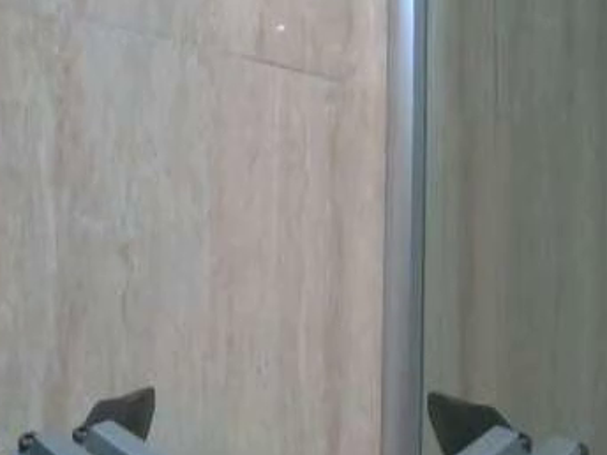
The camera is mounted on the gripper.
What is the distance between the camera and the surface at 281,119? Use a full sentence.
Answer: The surface at 281,119 appears at a camera distance of 25.1 in.
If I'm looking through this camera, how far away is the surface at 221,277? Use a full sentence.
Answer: The camera sees the surface at 221,277 at a depth of 23.3 in.
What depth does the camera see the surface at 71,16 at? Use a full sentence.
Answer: Seen from the camera, the surface at 71,16 lies at a depth of 19.6 in.
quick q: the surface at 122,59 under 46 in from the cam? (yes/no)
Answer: Yes.
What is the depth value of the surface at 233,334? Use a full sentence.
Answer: In this image, the depth of the surface at 233,334 is roughly 23.6 in.
